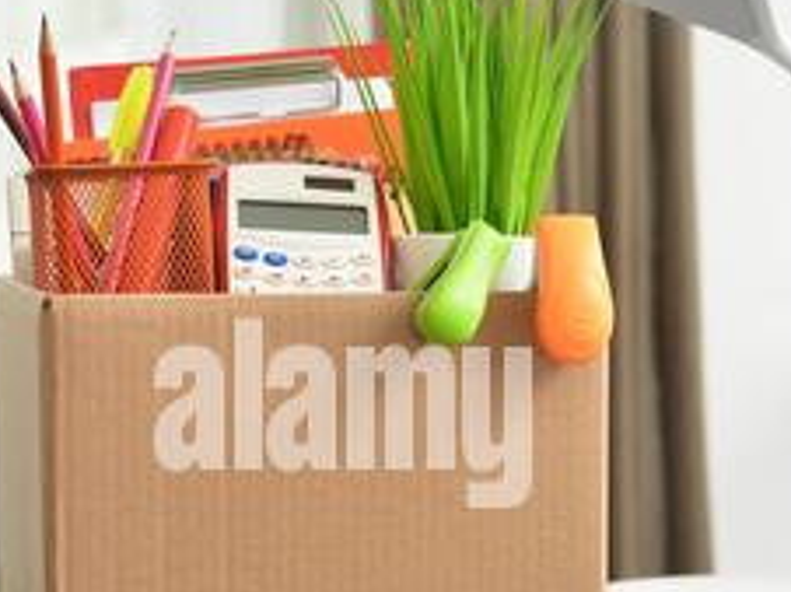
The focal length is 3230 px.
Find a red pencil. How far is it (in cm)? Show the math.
Pixel: (50, 92)
Opposite edges: (43, 19), (57, 162)
Span in the image = sqrt((57 - 43)^2 + (162 - 19)^2) = 144 px
Real span: about 7.3 cm
Distance from the camera = focal length * real span / span in the image = 3230 * 7.3 / 144 = 163.7 cm
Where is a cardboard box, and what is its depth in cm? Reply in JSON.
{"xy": [292, 555], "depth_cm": 157.3}
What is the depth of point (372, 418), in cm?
158.2
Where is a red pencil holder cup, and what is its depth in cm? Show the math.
Pixel: (124, 229)
Opposite edges: (33, 229), (211, 229)
Span in the image = 211 - 33 = 178 px
Real span: about 8.8 cm
Distance from the camera = focal length * real span / span in the image = 3230 * 8.8 / 178 = 159.7 cm
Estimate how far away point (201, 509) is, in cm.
156.4
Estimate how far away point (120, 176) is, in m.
1.589
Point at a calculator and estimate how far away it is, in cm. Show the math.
Pixel: (302, 229)
Opposite edges: (225, 222), (386, 239)
Span in the image = sqrt((386 - 225)^2 + (239 - 222)^2) = 162 px
Real span: about 8.1 cm
Distance from the camera = focal length * real span / span in the image = 3230 * 8.1 / 162 = 161.5 cm
